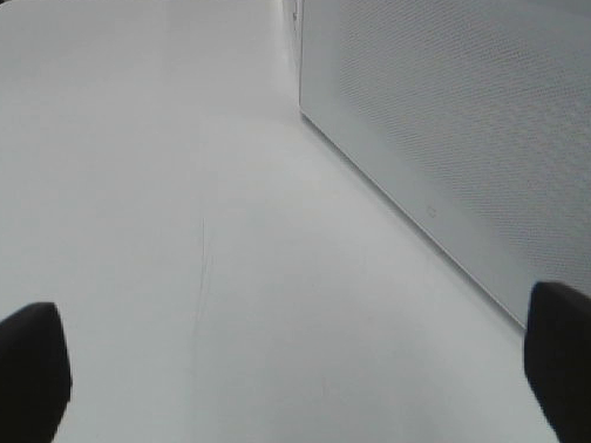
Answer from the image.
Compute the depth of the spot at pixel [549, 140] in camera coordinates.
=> Around 310 millimeters
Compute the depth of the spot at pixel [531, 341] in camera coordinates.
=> Around 121 millimeters
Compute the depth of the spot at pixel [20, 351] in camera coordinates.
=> Around 104 millimeters
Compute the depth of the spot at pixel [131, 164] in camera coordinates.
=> Around 512 millimeters
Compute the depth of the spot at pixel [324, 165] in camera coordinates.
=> Around 513 millimeters
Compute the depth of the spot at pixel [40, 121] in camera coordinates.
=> Around 549 millimeters
